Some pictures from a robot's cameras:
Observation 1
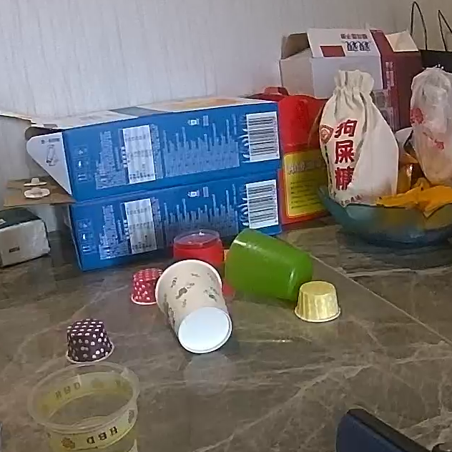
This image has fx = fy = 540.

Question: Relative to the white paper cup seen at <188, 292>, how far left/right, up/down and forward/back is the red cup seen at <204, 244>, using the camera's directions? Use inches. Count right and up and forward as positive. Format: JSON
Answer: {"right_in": 0.8, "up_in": 2.0, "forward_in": 3.2}

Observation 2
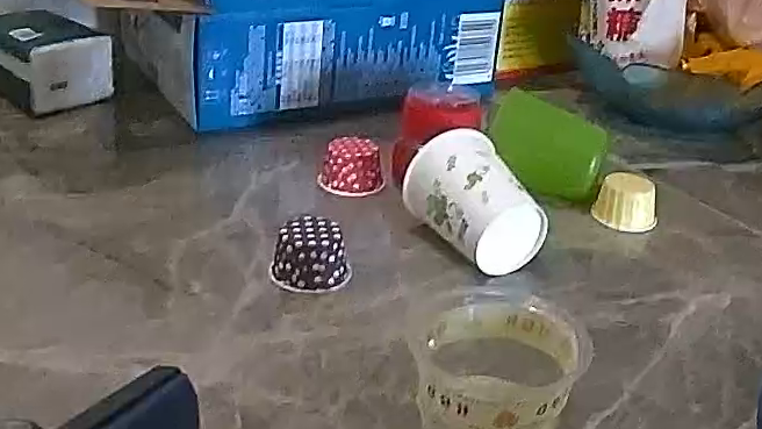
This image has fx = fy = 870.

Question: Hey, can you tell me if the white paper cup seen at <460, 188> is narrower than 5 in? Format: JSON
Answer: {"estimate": true}

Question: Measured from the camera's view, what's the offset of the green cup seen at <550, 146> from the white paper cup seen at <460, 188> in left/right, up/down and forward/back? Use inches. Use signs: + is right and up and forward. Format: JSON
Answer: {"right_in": 2.4, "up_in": 1.1, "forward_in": 3.7}

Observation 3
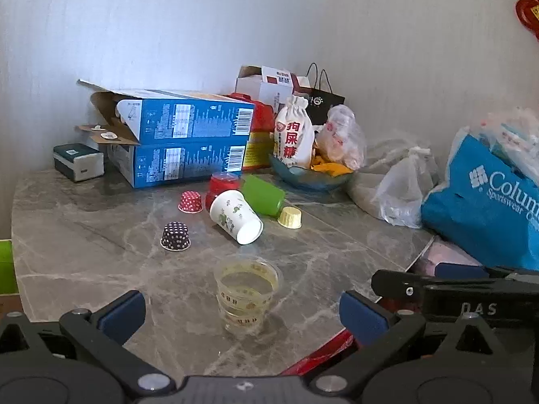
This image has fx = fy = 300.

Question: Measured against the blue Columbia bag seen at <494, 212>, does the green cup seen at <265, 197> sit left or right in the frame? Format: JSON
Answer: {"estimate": "left"}

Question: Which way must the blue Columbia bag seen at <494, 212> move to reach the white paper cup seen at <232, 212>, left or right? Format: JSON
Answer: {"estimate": "left"}

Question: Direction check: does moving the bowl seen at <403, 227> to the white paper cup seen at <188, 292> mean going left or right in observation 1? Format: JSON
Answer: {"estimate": "left"}

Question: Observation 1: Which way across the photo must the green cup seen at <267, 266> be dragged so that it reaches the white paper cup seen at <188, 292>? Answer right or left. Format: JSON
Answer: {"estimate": "left"}

